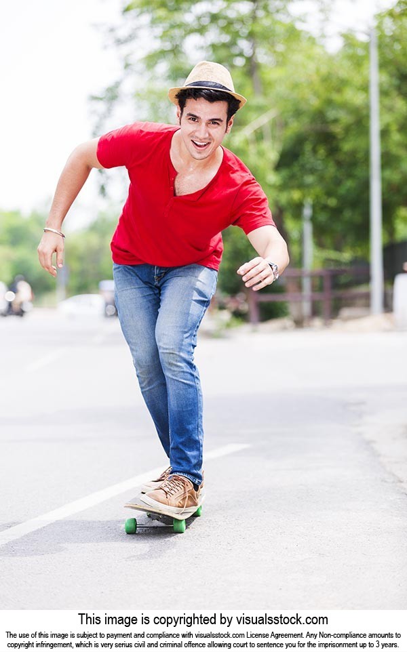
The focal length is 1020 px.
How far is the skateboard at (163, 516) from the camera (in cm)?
428.1
